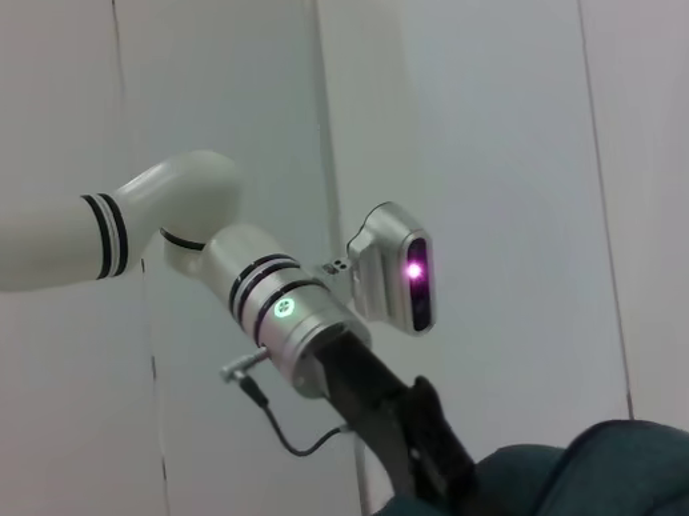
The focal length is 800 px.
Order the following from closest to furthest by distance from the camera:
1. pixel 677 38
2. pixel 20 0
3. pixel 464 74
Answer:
pixel 677 38 → pixel 464 74 → pixel 20 0

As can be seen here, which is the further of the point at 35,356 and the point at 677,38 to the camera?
the point at 35,356

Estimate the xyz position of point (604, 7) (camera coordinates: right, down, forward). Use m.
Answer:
(0.203, -0.196, 0.647)

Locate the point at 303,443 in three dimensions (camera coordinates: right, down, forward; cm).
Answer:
(-8.3, 37.4, 161.5)

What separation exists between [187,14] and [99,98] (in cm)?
21.7

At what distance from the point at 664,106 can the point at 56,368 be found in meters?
1.253

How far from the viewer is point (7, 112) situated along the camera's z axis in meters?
1.442

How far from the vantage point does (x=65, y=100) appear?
145.2 centimetres

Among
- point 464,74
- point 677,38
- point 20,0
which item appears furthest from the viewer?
point 20,0

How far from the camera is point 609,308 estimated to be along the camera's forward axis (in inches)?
27.07

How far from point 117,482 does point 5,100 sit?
741 millimetres

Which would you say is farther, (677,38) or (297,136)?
(297,136)

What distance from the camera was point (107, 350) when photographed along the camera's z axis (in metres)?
1.544

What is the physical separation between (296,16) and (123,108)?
0.351 meters

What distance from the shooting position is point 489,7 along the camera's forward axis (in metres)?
0.782

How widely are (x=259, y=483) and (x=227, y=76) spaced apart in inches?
31.23

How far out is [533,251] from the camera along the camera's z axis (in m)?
0.773

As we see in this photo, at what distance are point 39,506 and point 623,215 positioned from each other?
1.291 meters

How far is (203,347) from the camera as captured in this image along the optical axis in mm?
1568

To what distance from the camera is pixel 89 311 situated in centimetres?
153.3

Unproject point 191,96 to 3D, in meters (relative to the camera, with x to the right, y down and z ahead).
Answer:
(-0.276, -0.291, 1.463)

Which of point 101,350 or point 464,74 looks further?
point 101,350

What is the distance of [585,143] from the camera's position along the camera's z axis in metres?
0.688
